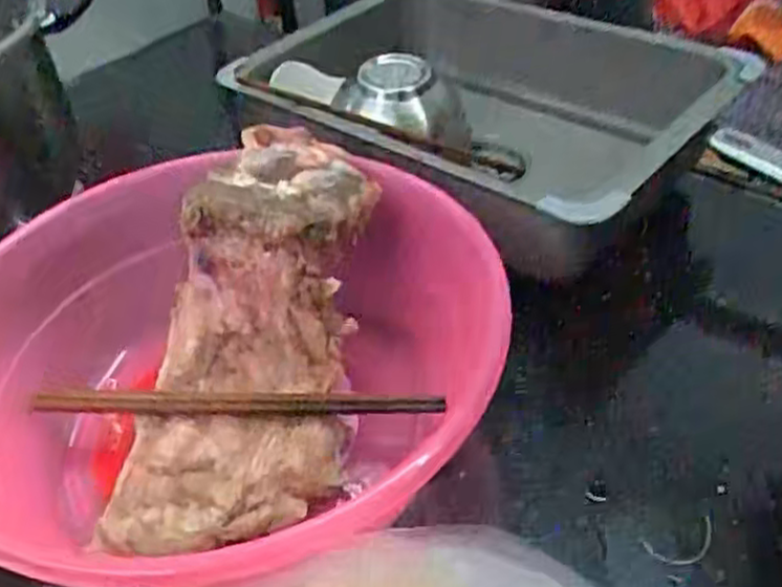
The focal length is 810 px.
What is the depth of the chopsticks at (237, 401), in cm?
48.2
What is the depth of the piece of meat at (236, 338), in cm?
47.7
